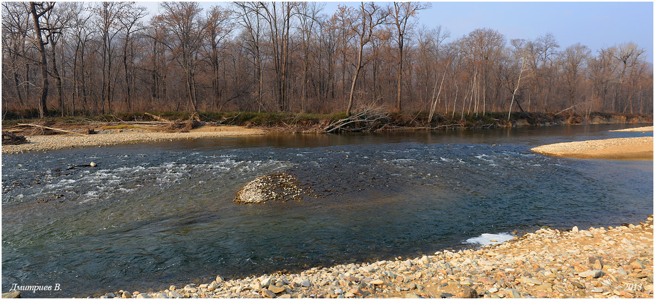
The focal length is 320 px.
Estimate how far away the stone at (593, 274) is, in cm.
417.6
